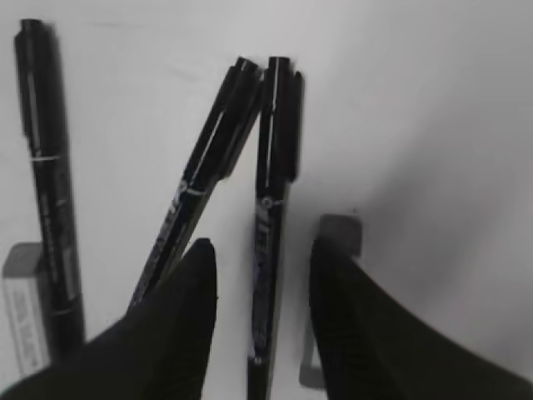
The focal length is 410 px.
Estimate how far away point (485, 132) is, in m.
0.13
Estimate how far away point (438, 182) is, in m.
0.14
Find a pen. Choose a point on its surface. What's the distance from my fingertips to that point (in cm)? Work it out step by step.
Where the fingertips would meet: pixel (264, 270), depth ≈ 12.1 cm
Pen: pixel (231, 117), depth ≈ 13.6 cm
Ahead = object depth − fingertip depth = 13.6 − 12.1 = 1.5 cm
Right of the fingertips ≈ -1.1 cm
Down from the fingertips ≈ -4.8 cm
Total distance = √(ahead² + right² + down²) = √(1.5² + (-1.1)² + (-4.8)²) = 5.1 cm
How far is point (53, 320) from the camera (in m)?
0.16
